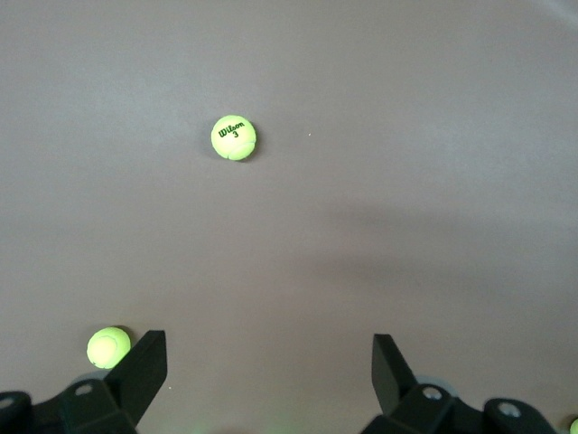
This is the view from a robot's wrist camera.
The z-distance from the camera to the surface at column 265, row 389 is 66.1 centimetres.
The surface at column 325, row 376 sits 66.0 centimetres from the camera.
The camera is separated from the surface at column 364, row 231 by 61.4 centimetres.
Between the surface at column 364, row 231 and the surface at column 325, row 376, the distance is 28.7 centimetres.
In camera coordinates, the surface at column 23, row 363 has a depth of 63.6 centimetres.
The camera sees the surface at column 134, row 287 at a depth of 61.8 centimetres.
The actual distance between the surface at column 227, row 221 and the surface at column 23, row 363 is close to 46.2 centimetres.
